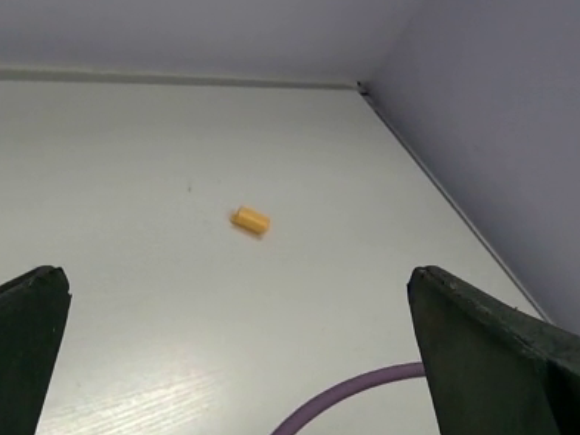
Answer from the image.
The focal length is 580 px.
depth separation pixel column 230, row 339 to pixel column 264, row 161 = 9 inches
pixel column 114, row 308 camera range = 21 inches
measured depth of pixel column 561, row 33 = 34 inches
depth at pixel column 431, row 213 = 36 inches
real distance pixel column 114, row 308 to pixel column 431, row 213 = 22 inches
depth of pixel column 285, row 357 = 23 inches
